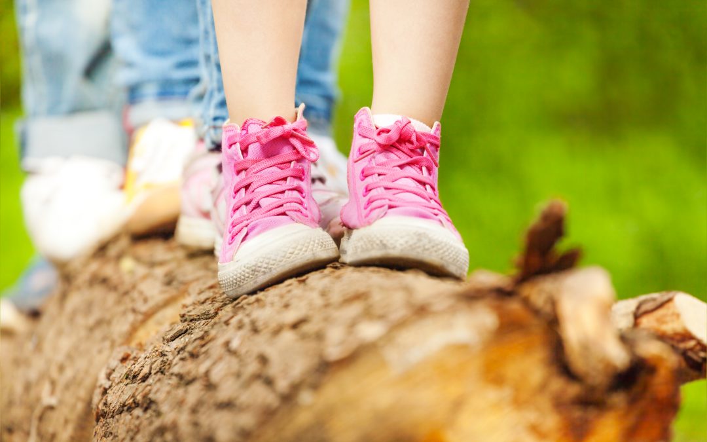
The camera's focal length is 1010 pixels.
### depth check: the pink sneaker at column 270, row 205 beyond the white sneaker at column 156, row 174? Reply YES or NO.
NO

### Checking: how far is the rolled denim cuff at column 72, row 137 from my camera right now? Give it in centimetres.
Approx. 101.1 centimetres

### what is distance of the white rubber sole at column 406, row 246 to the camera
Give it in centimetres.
Approx. 59.7 centimetres

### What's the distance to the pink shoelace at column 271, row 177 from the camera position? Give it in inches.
Approx. 25.9 inches

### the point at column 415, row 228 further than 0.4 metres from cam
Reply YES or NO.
YES

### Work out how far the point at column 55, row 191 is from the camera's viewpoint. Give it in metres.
Approx. 0.947 metres

